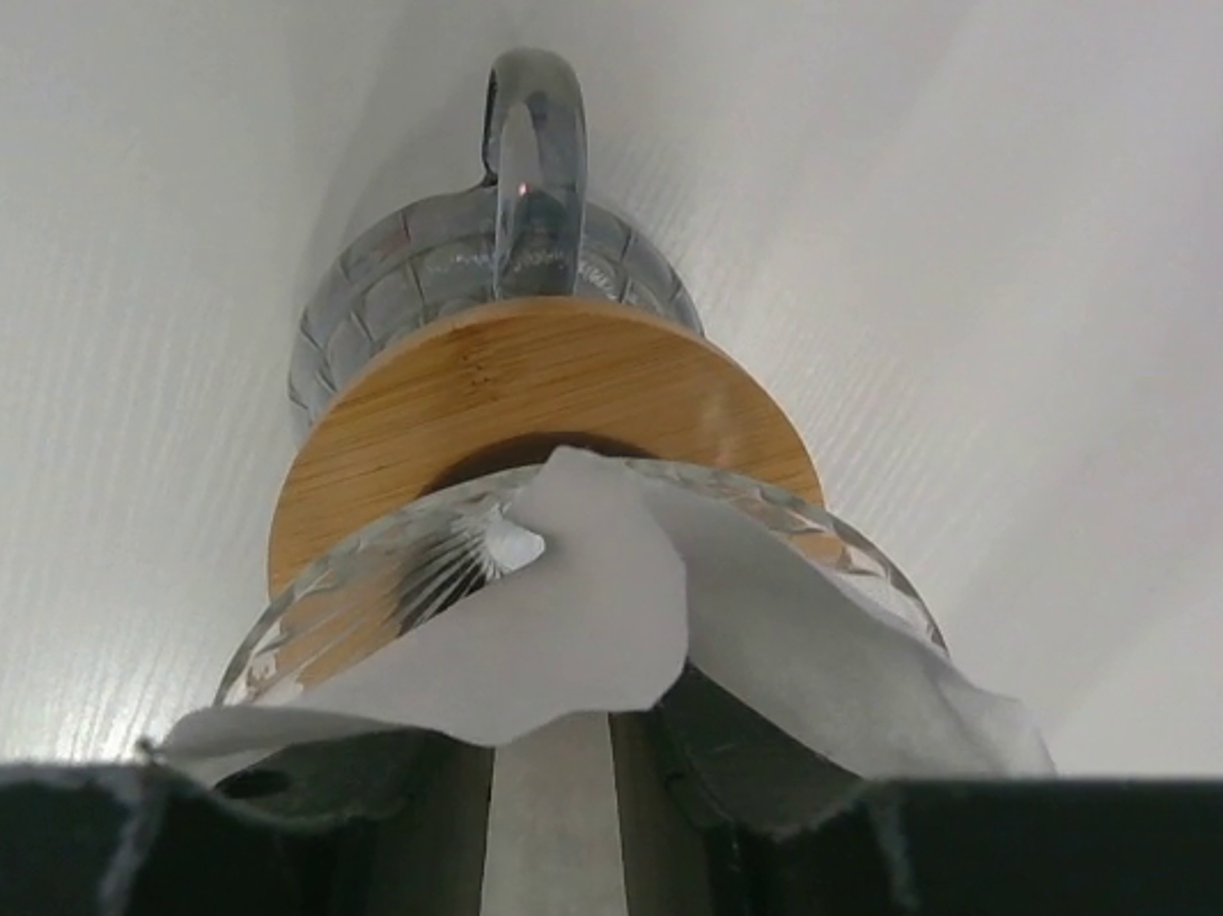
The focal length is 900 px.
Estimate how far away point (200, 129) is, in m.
0.214
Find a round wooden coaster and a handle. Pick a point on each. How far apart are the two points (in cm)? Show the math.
Round wooden coaster: at (531, 373), depth ≈ 14.0 cm
Handle: at (535, 159), depth ≈ 15.1 cm
Difference across the image ≈ 3.8 cm
Depth difference = 15.1 - 14.0 = 1.1 cm
Distance = sqrt(difference across the image^2 + depth difference^2) = sqrt(3.8^2 + 1.1^2) = 4.0 cm
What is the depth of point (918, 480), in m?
0.278
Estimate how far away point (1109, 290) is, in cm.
25.7
